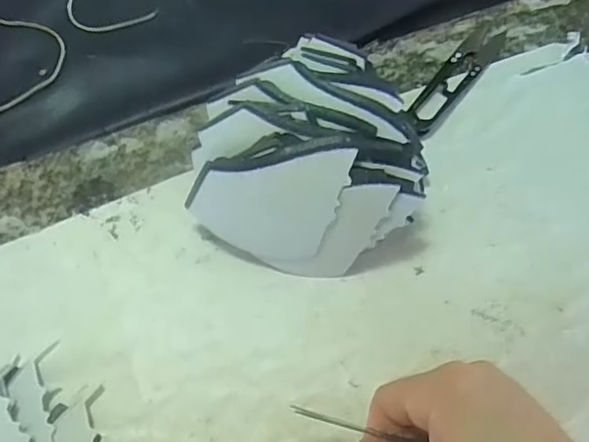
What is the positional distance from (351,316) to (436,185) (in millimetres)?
96

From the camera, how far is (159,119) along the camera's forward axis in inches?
14.19

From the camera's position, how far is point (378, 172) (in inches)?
11.16

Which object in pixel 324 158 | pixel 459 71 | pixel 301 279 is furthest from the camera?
pixel 459 71

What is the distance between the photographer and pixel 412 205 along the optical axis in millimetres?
290

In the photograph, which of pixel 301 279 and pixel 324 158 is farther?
pixel 301 279

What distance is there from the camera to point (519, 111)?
14.01 inches

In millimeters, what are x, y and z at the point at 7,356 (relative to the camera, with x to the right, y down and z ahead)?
(-154, 72, 304)

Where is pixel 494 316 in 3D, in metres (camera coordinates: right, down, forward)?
(0.110, 0.052, 0.311)

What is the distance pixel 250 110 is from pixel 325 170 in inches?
2.11

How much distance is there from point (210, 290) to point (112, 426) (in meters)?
0.085

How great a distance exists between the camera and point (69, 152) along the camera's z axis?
350mm

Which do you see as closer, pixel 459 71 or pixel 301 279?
pixel 301 279

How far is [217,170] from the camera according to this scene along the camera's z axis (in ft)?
0.973

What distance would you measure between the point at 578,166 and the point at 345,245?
155 mm

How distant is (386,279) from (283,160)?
0.295 ft

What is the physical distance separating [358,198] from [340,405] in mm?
107

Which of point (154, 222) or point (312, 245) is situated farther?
point (154, 222)

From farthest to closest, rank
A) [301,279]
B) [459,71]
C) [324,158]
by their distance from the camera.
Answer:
[459,71], [301,279], [324,158]

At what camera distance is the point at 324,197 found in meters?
0.289

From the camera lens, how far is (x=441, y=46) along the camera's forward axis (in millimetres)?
376

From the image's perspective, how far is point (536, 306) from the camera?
31.2 cm

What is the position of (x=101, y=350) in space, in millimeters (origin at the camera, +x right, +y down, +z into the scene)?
(-104, 69, 305)
